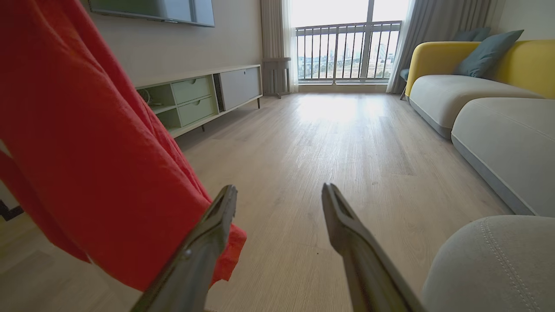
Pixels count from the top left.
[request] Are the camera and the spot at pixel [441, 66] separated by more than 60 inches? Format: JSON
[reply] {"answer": true}
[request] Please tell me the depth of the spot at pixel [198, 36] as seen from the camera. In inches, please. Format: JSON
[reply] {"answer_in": 80.5}
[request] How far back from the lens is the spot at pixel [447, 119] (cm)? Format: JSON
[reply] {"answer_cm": 137.2}
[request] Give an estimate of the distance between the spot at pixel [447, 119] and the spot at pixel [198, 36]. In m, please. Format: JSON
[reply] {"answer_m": 2.181}
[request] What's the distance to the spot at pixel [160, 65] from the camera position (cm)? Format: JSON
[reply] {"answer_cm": 169.1}
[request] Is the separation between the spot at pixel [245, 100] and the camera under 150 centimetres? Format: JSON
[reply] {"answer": false}
